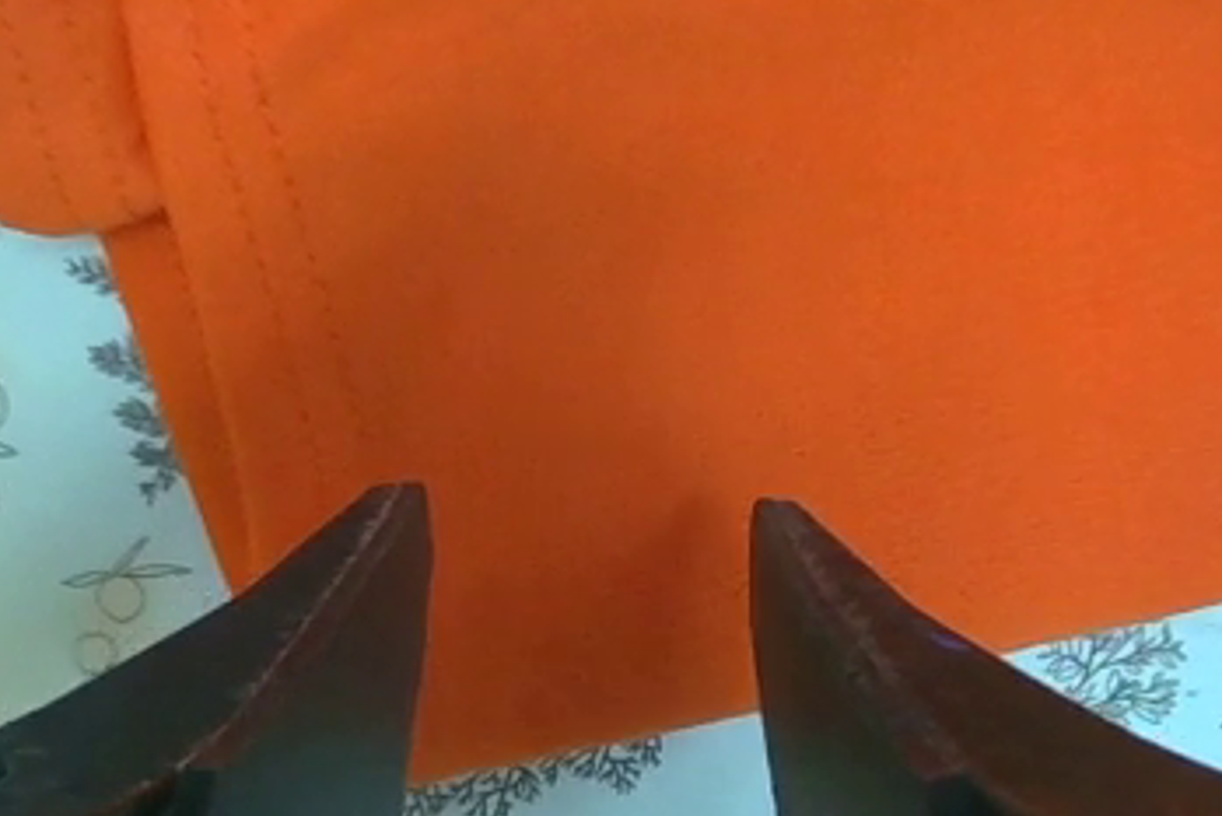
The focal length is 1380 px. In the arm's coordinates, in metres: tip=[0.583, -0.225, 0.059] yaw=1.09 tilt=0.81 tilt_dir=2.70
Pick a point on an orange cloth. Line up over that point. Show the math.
Orange cloth: pixel (1031, 47)
Where the gripper would land: (594, 487)
Offset right in the picture ≈ 0.053 m
Offset up in the picture ≈ 0.055 m
Picture right, in the arm's axes = (cos(yaw), sin(yaw)) = (cos(1.09), sin(1.09)) = (0.462, 0.887)
Picture up, in the arm's axes = (-sin(yaw), cos(yaw)) = (-0.887, 0.462)
Move = offset right × picture right + offset up × picture up = 0.053 × (0.462, 0.887) + 0.055 × (-0.887, 0.462) = (-0.024, 0.072) m
Goal = tip + move = (0.583, -0.225) + (-0.024, 0.072) = (0.559, -0.153) m
Distance to move = √((-0.024)² + 0.072²) = 0.076 m
Lined up already (within 0.02 m)? 0.076 ≥ 0.02, so no
